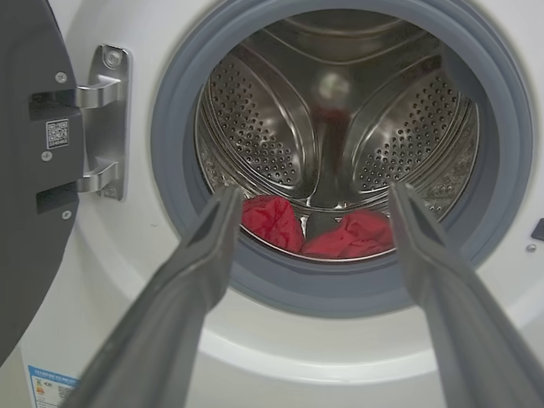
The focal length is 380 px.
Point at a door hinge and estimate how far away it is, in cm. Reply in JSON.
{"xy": [99, 98], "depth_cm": 29.1}
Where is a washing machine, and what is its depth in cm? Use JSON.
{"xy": [113, 62], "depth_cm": 30.4}
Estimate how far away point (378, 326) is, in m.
0.419
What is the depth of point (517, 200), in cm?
34.6
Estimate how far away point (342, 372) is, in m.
0.435
